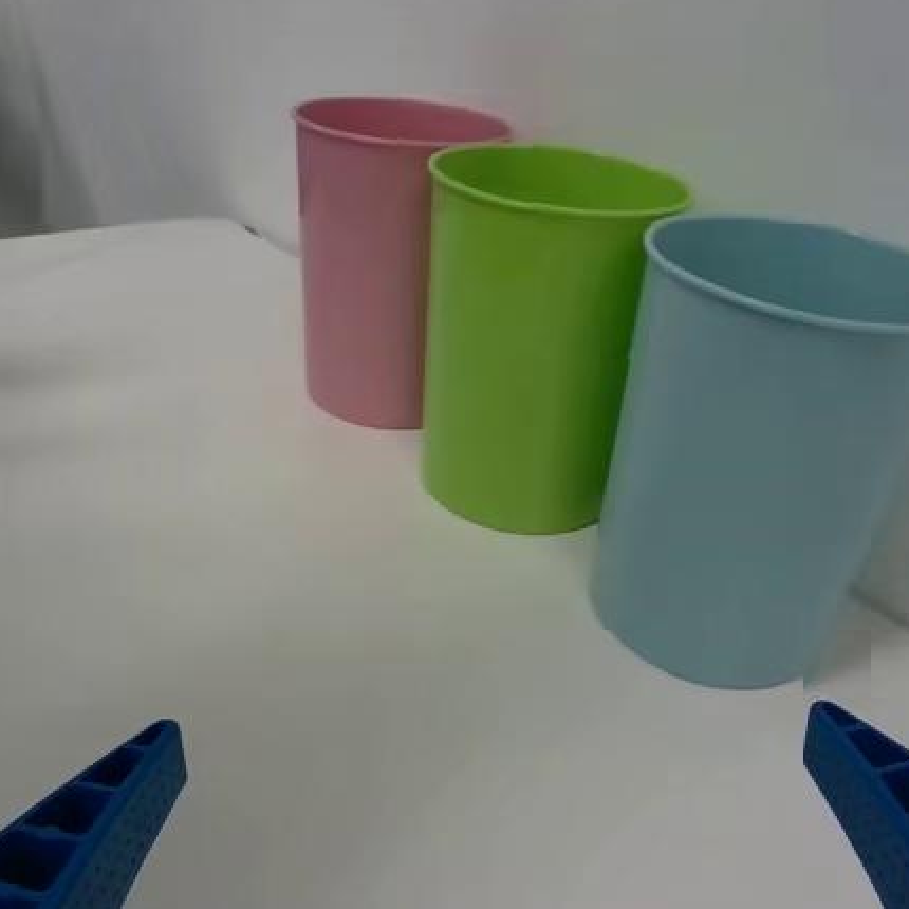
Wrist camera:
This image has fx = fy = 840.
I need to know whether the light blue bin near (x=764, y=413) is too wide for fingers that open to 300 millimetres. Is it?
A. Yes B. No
B. No
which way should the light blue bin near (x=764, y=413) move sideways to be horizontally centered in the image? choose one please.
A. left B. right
A. left
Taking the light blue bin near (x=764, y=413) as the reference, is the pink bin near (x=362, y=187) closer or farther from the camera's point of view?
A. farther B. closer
A. farther
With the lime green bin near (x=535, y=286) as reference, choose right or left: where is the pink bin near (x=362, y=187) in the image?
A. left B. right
A. left
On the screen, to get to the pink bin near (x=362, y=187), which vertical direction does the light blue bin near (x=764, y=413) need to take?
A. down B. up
B. up
